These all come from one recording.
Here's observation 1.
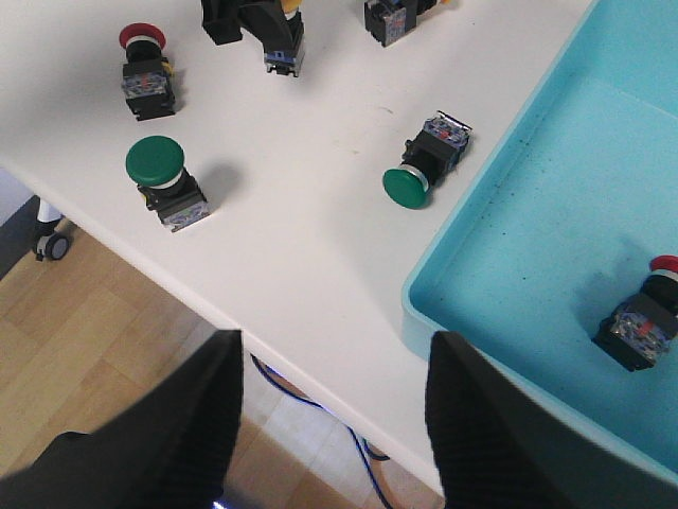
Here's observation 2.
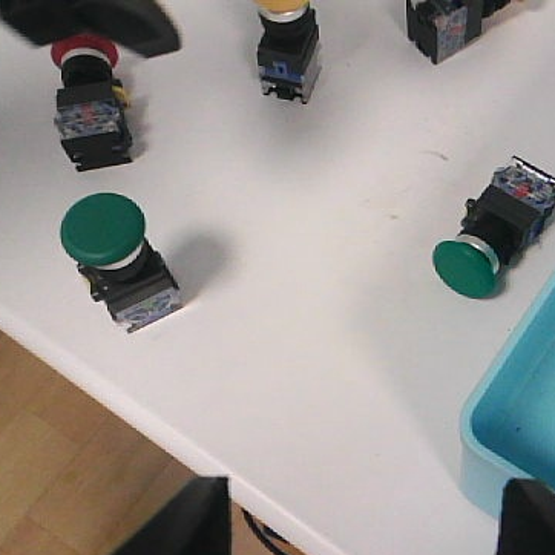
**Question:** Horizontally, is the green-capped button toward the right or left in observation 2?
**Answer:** left

